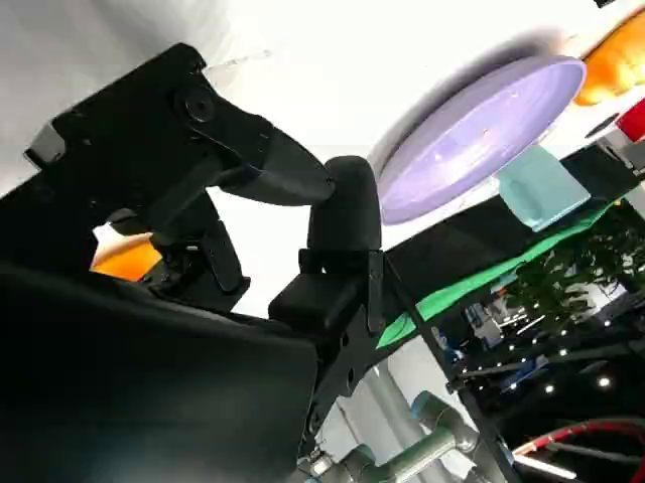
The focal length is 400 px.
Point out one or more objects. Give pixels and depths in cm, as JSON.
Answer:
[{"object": "bread", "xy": [126, 257], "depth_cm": 22.4}, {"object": "plate", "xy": [484, 132], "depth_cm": 36.0}, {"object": "mug", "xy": [543, 192], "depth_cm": 47.3}]

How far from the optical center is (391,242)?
568mm

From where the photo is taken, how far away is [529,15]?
9.23 inches

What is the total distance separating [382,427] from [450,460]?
0.990 ft

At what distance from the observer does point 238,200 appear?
0.797 feet

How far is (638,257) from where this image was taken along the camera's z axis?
3667mm

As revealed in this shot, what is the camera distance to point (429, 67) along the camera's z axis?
0.741 feet

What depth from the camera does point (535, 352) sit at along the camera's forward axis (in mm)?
4575

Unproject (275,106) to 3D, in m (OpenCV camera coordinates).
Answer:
(-0.022, -0.065, 0.185)

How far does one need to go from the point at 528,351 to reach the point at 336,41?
5.223 meters

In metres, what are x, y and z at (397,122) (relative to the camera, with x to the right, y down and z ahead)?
(0.050, -0.082, 0.263)

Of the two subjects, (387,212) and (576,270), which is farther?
(576,270)

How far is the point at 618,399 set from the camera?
440.7 centimetres

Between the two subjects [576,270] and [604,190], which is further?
[576,270]

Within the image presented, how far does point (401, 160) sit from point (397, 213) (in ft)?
0.387

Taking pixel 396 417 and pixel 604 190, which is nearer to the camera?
pixel 604 190

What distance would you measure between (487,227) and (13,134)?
38.48 inches

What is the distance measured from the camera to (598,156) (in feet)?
3.315
